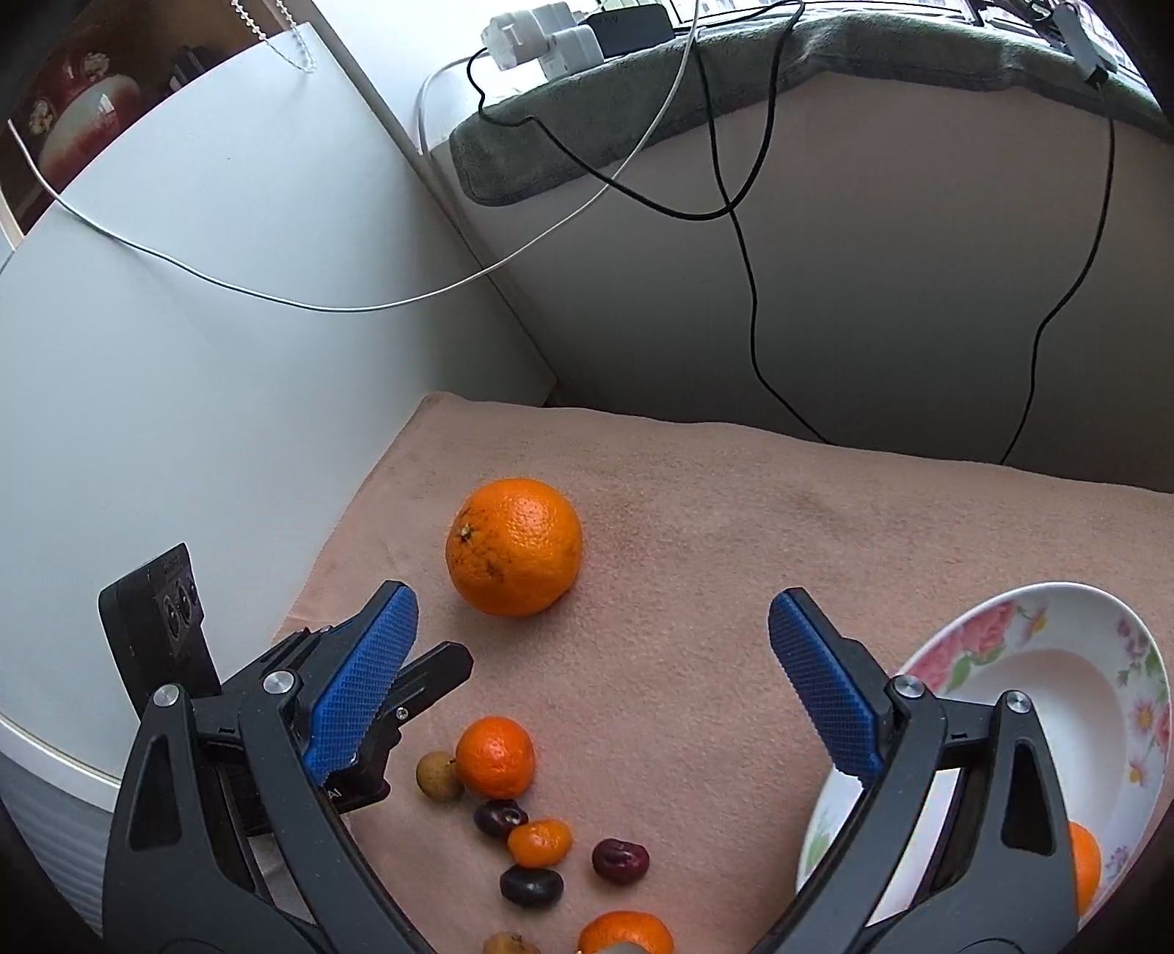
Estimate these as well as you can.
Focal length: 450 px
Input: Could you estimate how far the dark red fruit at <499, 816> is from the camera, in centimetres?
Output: 15.3 centimetres
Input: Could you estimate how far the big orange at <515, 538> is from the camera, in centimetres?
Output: 20.2 centimetres
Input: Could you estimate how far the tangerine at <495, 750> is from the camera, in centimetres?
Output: 16.1 centimetres
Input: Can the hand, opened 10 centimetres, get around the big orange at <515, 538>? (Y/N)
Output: Y
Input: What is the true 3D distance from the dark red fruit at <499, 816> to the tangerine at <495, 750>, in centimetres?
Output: 3.7 centimetres
